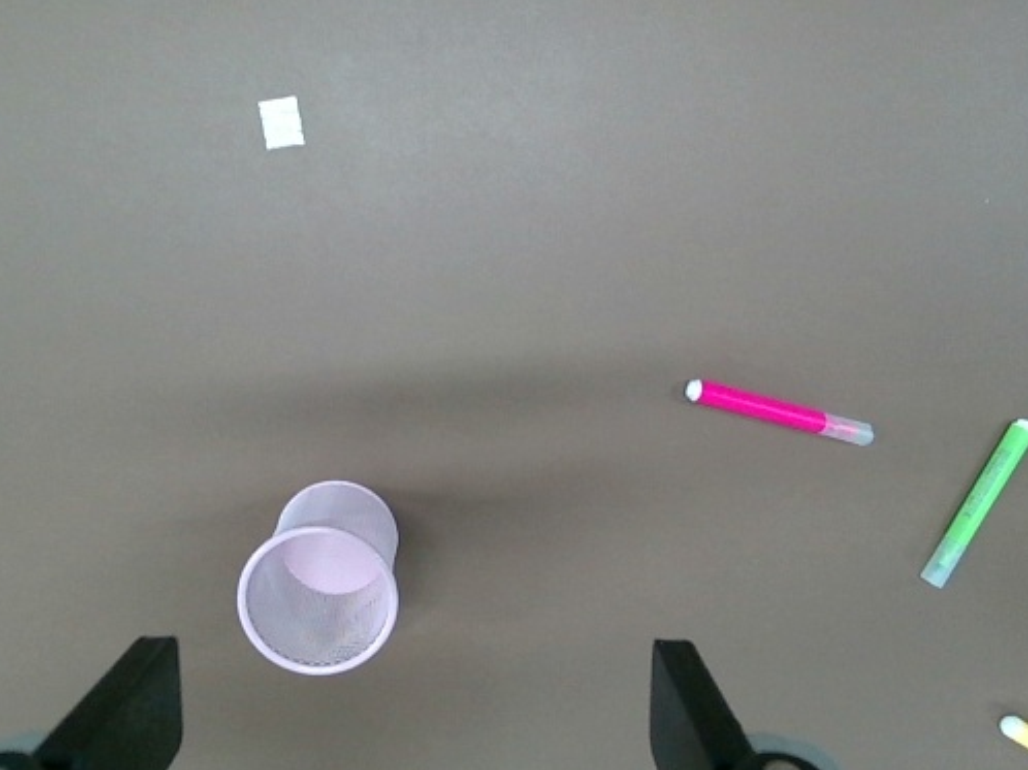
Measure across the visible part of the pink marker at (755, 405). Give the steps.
Physical size: about 13.6 cm
Endpoints: (683, 387), (871, 436)
Apparent size = sqrt((871 - 683)^2 + (436 - 387)^2) = 194 px
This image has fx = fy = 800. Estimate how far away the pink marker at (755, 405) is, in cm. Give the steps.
Distance = focal length * physical size / apparent size = 800 * 13.6 / 194 = 56.1 cm
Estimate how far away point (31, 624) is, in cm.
54.7
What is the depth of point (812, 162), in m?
0.51
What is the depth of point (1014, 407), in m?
0.54
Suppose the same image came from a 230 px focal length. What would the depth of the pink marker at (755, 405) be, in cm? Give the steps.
Distance = focal length * physical size / apparent size = 230 * 13.6 / 194 = 16.1 cm
